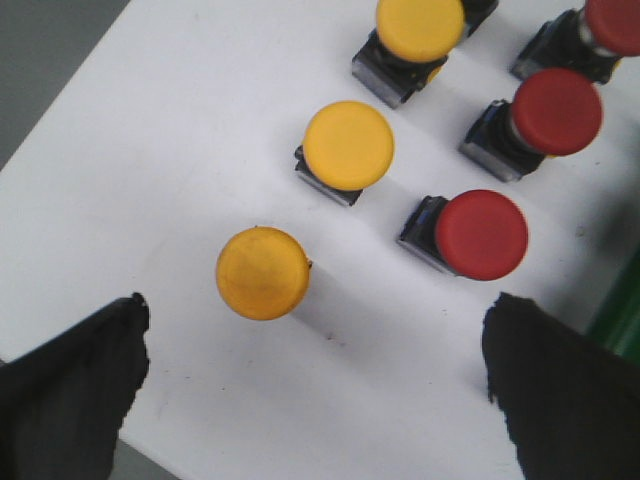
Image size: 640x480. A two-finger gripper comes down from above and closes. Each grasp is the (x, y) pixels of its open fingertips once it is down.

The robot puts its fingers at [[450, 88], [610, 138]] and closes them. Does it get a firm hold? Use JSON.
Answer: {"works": true}

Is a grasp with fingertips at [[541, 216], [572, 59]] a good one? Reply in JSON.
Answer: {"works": false, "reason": "blocked"}

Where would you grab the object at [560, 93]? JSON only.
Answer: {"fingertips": [[496, 72], [557, 183]]}

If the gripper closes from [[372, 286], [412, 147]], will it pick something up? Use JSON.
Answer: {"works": false, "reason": "slips"}

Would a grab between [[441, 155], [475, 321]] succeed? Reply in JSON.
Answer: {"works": true}

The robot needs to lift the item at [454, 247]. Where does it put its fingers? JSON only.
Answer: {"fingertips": [[453, 173], [467, 301]]}

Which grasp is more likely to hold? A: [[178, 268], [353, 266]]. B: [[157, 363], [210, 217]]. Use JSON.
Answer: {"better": "A", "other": "slips"}

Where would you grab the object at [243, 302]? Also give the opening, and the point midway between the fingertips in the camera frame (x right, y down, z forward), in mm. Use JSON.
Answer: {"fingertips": [[227, 217], [304, 325]], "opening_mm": 62, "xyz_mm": [-25, 25, 228]}

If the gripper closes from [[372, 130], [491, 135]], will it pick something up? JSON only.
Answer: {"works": false, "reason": "finger_hits_object"}

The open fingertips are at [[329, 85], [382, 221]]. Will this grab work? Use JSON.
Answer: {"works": true}

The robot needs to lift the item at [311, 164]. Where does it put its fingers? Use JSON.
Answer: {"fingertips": [[285, 128], [400, 187]]}

